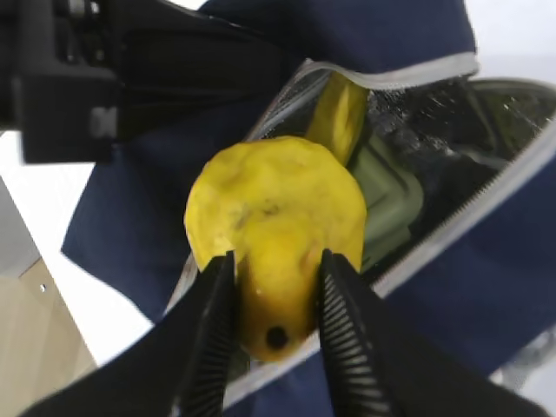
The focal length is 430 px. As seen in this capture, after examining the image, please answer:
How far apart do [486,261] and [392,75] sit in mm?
73

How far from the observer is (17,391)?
1271mm

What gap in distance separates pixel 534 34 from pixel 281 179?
30.6cm

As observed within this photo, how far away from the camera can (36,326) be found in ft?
4.268

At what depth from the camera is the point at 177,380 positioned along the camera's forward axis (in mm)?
64

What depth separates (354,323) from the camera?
0.082 m

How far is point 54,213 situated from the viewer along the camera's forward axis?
46.8 cm

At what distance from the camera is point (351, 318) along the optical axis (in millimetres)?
84

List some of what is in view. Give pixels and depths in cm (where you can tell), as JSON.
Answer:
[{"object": "lunch box", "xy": [391, 195]}, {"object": "banana", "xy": [339, 114]}, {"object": "lumpy yellow pear", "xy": [274, 218], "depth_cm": 12.0}]

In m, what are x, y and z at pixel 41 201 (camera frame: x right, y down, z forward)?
(-0.266, 0.010, 0.479)

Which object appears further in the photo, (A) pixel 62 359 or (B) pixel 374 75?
(A) pixel 62 359

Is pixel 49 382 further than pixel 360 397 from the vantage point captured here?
Yes

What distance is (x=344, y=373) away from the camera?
88mm

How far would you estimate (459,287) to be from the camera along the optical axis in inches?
6.11

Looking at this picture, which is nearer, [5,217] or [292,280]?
[292,280]

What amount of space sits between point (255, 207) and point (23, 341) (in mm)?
1475

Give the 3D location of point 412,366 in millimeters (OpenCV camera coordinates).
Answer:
(21, 28, 68)
